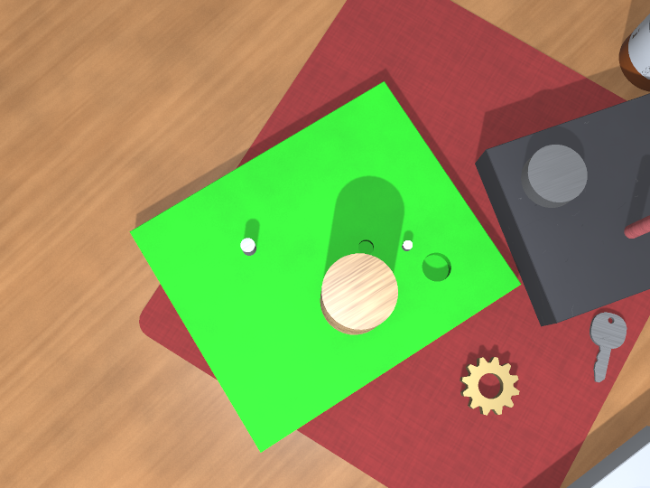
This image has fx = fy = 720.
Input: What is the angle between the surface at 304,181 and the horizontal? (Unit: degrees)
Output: 0°
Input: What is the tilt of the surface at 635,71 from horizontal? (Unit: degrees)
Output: 89°
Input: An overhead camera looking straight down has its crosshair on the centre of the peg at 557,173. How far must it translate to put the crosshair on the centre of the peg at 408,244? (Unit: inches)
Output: 3.7 inches
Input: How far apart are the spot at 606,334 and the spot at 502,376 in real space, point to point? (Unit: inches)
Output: 2.9 inches
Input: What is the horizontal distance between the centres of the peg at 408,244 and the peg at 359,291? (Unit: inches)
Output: 1.9 inches
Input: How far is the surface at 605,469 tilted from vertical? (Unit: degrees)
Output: 0°
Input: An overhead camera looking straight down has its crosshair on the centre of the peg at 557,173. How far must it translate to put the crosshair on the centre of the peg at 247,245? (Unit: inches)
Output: 7.5 inches
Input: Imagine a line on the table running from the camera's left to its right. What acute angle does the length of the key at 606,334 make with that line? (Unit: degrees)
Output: 74°
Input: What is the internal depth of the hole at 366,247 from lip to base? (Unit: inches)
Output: 0.2 inches
